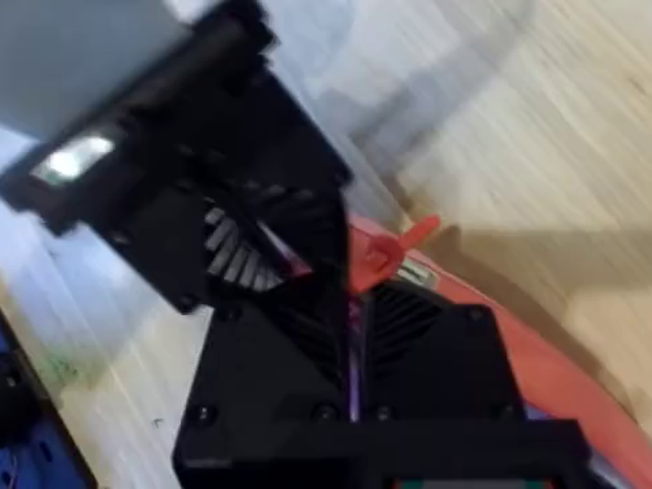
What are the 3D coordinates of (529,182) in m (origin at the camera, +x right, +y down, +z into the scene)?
(0.119, -0.036, 0.286)

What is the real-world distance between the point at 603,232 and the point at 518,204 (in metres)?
0.049

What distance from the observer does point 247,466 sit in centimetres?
11.7

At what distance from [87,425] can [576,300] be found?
337 mm

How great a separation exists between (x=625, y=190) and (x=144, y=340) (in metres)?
0.320

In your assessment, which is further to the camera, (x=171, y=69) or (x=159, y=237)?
(x=159, y=237)

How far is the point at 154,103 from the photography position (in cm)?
14.4

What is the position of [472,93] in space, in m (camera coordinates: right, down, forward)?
(0.089, -0.092, 0.297)

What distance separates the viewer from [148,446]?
0.349m

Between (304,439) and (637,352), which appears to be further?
(637,352)

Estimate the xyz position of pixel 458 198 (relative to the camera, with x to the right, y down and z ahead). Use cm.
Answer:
(8.0, -2.8, 29.7)

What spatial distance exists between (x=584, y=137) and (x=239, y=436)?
25.5 cm

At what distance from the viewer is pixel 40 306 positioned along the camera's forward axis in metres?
0.377

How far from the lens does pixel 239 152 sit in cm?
17.5

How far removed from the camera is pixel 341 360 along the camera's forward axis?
15.3 centimetres

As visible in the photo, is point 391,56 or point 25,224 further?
point 25,224

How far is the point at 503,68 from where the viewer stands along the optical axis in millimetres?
292

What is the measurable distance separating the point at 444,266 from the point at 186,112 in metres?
0.192

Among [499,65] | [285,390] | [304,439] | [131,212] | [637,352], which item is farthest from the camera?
[499,65]

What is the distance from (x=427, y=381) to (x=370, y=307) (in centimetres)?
4.2

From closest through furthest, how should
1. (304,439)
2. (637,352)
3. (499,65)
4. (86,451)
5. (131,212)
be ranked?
(304,439)
(131,212)
(637,352)
(499,65)
(86,451)

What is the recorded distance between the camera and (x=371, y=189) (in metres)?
0.311

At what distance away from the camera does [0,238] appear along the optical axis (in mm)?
388
